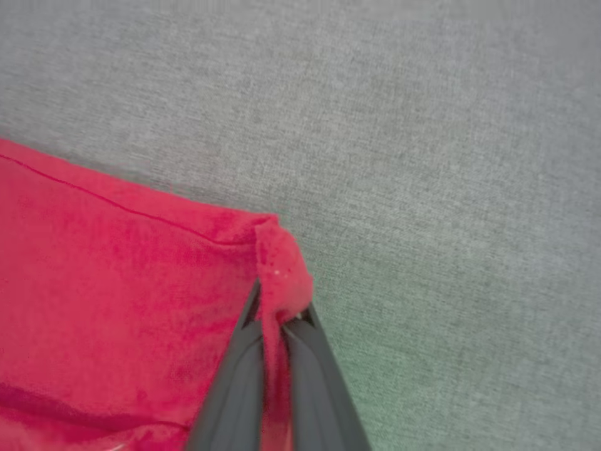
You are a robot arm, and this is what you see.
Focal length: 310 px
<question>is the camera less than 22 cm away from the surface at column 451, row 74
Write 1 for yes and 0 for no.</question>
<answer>1</answer>
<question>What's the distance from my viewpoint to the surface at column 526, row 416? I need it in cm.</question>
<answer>Looks like 13.3 cm.</answer>
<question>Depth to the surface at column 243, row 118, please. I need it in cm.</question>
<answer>Approximately 14.5 cm.</answer>
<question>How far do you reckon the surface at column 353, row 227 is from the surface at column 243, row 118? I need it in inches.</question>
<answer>I get 2.8 in.</answer>
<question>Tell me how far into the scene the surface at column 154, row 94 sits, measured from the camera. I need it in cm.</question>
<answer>It's 14.5 cm away.</answer>
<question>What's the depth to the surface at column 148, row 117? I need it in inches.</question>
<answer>It's 5.6 in away.</answer>
